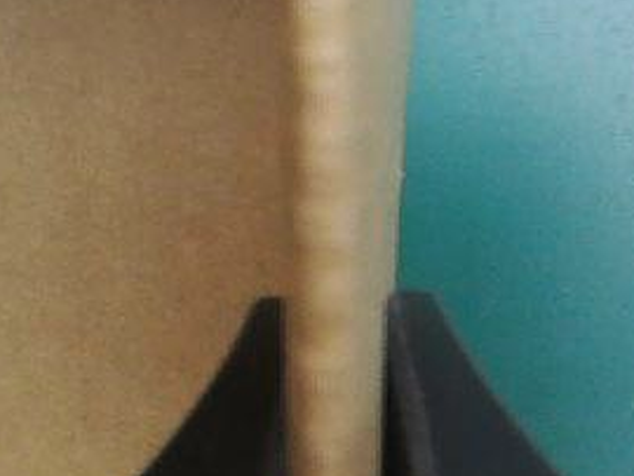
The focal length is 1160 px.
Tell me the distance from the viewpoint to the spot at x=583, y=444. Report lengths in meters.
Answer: 0.309 meters.
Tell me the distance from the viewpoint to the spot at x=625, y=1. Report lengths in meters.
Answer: 0.309 meters.
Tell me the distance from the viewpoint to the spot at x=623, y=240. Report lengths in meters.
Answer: 0.308 meters.
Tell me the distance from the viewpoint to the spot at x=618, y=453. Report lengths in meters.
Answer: 0.307 meters.
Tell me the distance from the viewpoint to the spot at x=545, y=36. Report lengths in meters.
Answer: 0.315 meters.
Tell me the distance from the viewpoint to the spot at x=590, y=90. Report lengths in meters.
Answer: 0.311 meters.
